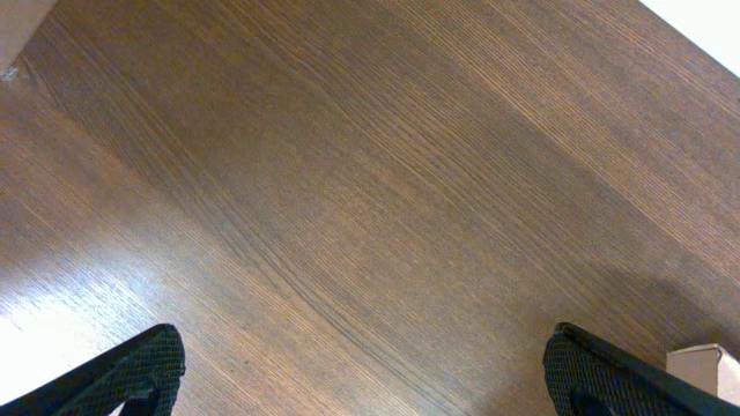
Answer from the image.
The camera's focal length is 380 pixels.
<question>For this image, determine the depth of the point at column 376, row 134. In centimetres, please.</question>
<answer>About 35.7 centimetres</answer>
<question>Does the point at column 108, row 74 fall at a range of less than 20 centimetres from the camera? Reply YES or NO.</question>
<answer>NO</answer>
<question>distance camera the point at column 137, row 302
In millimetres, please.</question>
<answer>About 368 millimetres</answer>
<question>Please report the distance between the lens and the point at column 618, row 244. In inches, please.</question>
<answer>About 13.7 inches</answer>
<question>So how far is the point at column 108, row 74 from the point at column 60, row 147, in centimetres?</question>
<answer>About 8.7 centimetres</answer>
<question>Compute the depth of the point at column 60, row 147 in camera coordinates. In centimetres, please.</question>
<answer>About 37.0 centimetres</answer>
